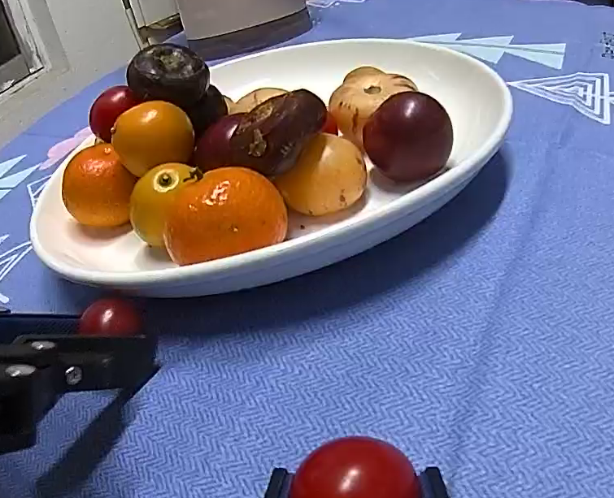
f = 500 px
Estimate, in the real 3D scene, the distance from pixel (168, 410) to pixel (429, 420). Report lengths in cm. 8.7 cm.
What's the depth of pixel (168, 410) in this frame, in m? 0.159 m.
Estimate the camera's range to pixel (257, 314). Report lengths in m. 0.186 m.
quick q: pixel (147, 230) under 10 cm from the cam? No.
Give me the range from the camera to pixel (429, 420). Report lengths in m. 0.133 m.
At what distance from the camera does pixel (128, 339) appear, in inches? 6.2 in.
